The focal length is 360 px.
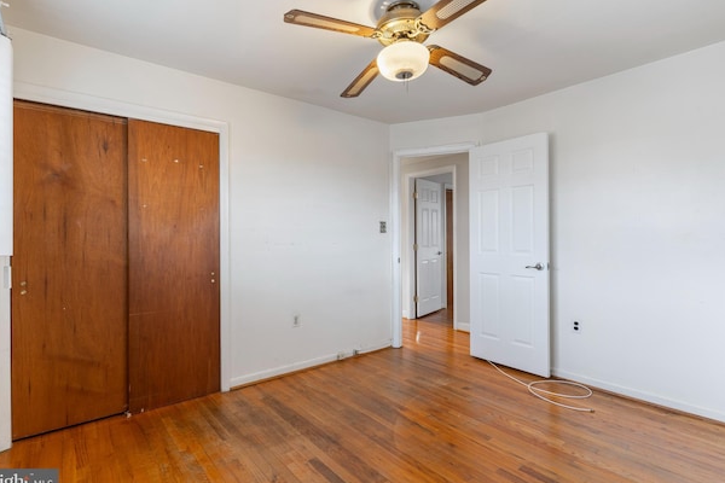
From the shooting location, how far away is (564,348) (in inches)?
122

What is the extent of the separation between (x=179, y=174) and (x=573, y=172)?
313cm

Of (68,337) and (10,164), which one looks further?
(68,337)

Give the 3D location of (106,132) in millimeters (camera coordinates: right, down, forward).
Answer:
(-1718, -736, 2444)

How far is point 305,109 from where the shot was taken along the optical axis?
10.9 feet

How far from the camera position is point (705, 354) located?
2.43 m

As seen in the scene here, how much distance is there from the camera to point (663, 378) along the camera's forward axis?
8.50 feet

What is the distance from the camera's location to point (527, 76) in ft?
9.17

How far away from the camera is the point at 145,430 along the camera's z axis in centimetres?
230

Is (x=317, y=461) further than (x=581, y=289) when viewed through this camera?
No

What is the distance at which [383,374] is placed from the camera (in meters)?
3.21

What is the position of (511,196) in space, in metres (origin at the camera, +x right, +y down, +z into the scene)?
(1.35, -0.41, 3.31)

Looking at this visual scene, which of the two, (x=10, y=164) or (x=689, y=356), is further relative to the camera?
(x=689, y=356)

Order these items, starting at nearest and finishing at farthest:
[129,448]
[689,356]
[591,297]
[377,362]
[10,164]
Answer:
1. [10,164]
2. [129,448]
3. [689,356]
4. [591,297]
5. [377,362]

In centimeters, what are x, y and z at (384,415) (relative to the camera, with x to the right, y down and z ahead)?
(15, 117, 246)

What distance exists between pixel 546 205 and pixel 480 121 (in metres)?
1.12

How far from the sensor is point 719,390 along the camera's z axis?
237 centimetres

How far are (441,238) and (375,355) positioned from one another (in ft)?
8.68

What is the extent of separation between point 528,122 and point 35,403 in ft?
13.7

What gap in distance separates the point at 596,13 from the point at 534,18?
12.7 inches

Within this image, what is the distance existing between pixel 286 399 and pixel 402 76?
91.8 inches

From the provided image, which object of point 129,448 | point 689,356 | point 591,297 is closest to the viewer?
point 129,448

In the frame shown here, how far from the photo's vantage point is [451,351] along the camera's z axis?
3837 mm
